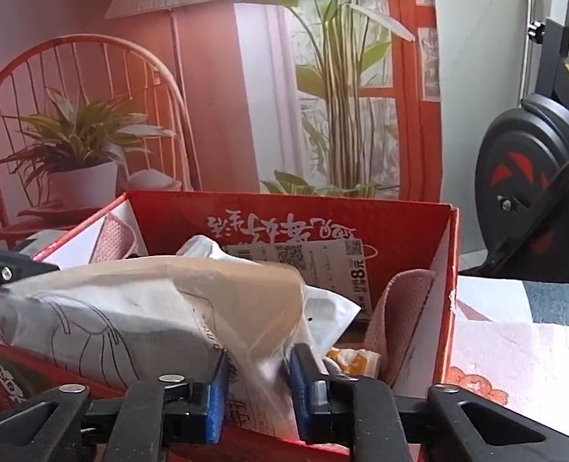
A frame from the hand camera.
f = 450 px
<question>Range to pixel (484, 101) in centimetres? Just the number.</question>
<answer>121.2</answer>
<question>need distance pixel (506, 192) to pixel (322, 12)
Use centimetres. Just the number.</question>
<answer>65.1</answer>
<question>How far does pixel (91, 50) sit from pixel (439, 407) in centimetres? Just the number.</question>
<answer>81.7</answer>
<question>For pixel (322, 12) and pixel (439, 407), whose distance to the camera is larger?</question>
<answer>pixel (322, 12)</answer>
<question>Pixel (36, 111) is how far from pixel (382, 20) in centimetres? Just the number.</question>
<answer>66.6</answer>
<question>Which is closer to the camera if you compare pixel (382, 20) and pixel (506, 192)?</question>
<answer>pixel (382, 20)</answer>
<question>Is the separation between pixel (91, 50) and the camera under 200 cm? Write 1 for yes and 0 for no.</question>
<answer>1</answer>
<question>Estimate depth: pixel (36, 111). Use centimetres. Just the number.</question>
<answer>74.1</answer>
